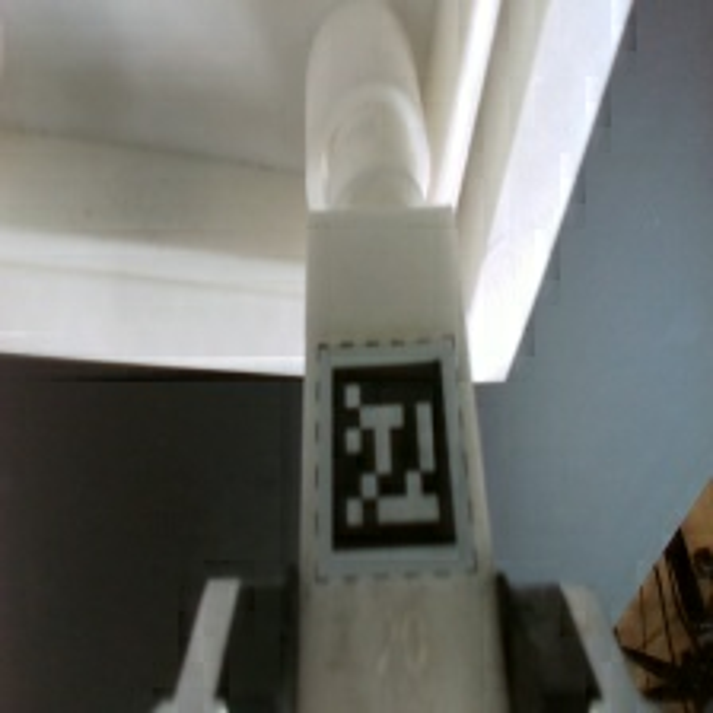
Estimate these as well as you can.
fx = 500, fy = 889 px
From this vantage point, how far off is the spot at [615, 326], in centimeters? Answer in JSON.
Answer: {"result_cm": 20.6}
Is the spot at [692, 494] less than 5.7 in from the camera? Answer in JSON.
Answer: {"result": false}
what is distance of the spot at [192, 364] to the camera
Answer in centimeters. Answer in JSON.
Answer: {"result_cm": 15.7}
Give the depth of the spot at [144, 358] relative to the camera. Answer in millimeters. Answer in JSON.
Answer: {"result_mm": 154}
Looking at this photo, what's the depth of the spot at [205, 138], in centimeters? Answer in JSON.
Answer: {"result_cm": 15.4}
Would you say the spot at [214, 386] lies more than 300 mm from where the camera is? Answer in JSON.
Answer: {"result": false}
